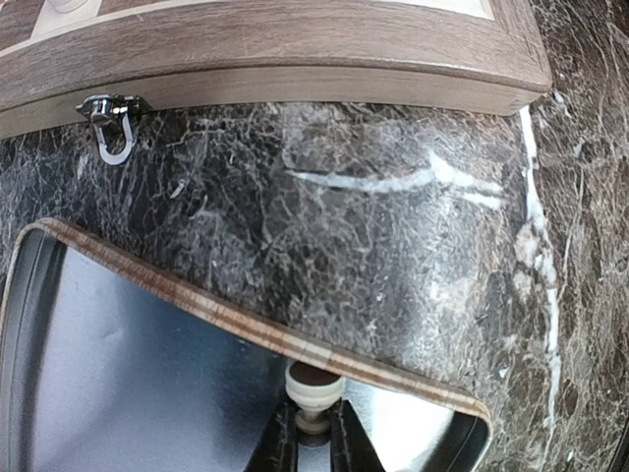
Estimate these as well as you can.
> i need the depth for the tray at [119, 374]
Somewhere near 9.5 cm.
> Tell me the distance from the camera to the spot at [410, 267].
The depth is 10.0 cm.
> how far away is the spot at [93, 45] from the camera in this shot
It's 7.6 cm away.
